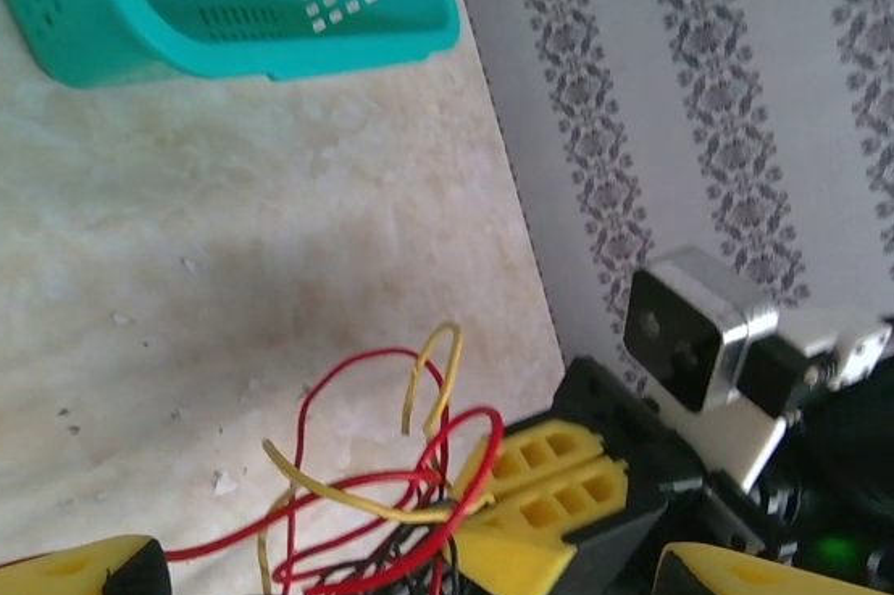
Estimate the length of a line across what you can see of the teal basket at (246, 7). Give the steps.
Physical size ~ 24.5 cm
Edges: (15, 16), (457, 16)
Size in pixels = 457 - 15 = 442 px
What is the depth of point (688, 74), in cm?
63.9
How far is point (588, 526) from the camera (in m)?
0.198
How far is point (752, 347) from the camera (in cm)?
19.0
